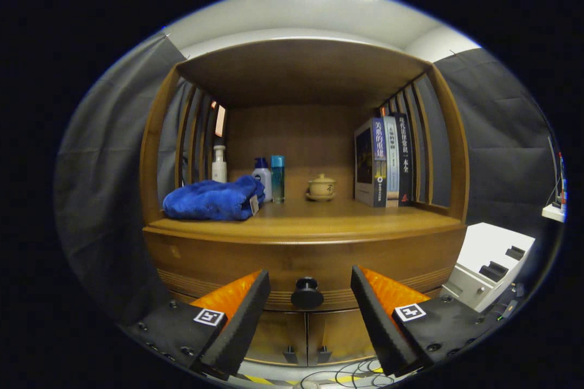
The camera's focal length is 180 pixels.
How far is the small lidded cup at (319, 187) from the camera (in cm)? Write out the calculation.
True size ≈ 7.5 cm
Edges: (307, 187), (334, 187)
Size in the image = 334 - 307 = 27 px
Depth = focal length × true size / size in the image = 180 × 7.5 / 27 = 50.0 cm
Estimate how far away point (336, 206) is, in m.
0.42
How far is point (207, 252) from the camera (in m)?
0.22
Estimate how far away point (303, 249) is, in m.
0.22
